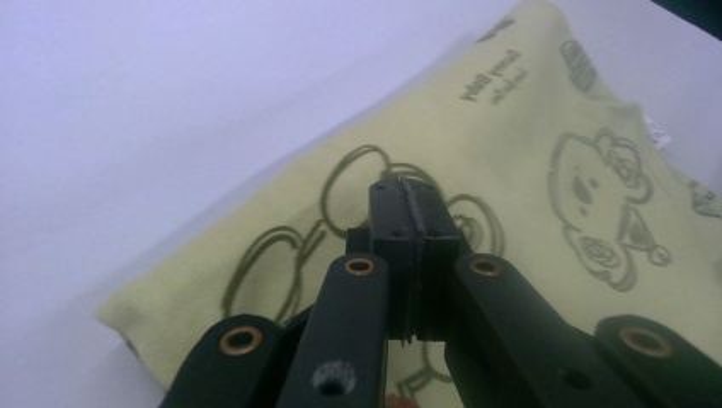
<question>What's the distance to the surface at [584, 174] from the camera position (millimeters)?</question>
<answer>188mm</answer>
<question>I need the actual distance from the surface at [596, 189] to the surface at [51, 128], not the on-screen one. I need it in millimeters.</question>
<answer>254mm</answer>
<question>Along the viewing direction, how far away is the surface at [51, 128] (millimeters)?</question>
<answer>155mm</answer>
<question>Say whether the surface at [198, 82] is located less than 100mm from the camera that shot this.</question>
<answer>no</answer>
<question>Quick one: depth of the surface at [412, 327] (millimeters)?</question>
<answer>86mm</answer>
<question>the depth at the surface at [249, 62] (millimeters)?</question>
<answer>196mm</answer>
